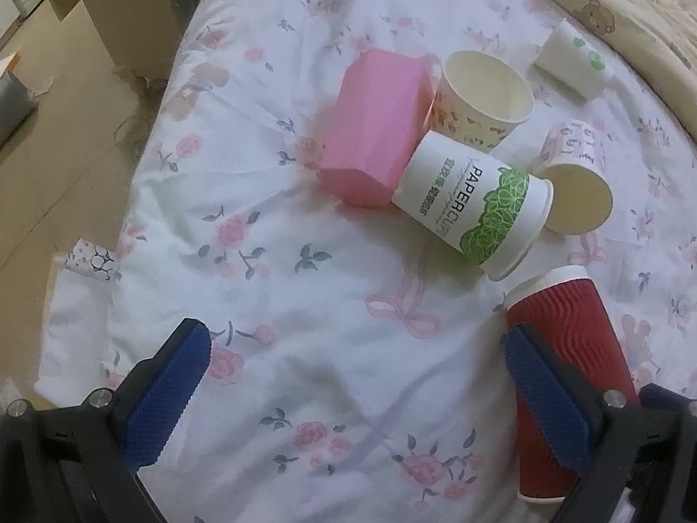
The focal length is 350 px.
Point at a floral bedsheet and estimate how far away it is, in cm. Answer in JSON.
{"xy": [349, 421], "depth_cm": 17.5}
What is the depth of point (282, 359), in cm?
18.4
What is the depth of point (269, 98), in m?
0.257
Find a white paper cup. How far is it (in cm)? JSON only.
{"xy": [488, 209], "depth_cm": 17.9}
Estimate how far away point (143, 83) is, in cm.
83.2
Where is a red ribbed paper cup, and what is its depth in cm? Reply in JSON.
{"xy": [563, 306], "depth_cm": 16.4}
